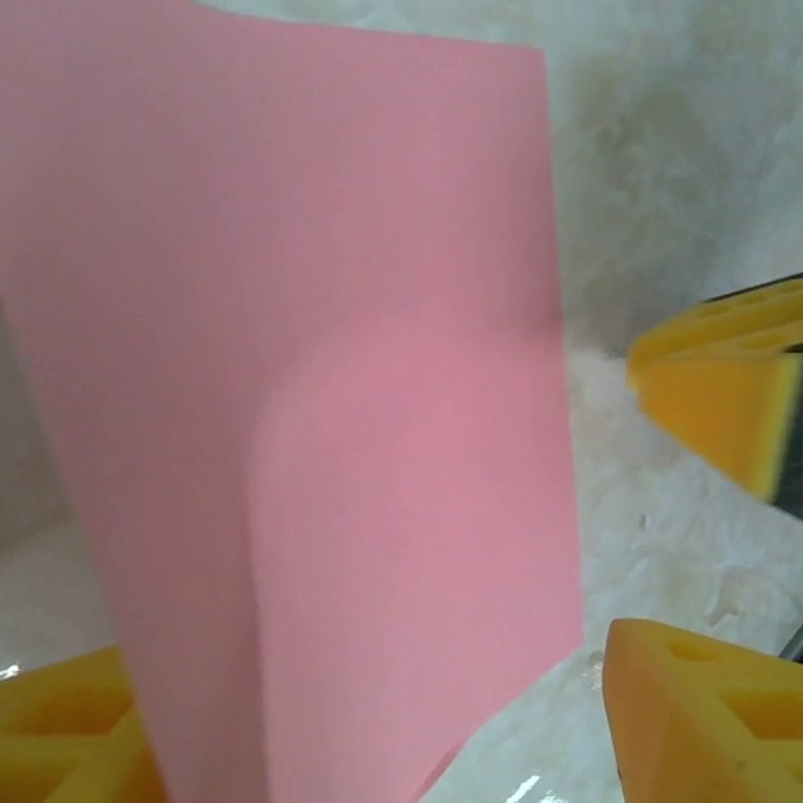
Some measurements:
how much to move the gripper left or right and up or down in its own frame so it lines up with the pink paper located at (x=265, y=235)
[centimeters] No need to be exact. Move 3 cm left and 4 cm up.
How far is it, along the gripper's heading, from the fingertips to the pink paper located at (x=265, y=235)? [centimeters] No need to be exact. About 7 cm.
